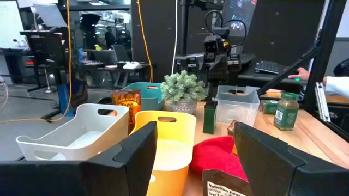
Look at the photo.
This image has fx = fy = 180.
(1) To have my jaws aim straight at the white bin at (82, 131), which way in my camera view: up or down?
Solution: down
(2) Do I correct left or right to get aligned with the white bin at (82, 131)?
Solution: left
(3) How far must you still advance to be level with the white bin at (82, 131) in inches? A rough figure will do. Don't use digits.
Solution: twelve inches
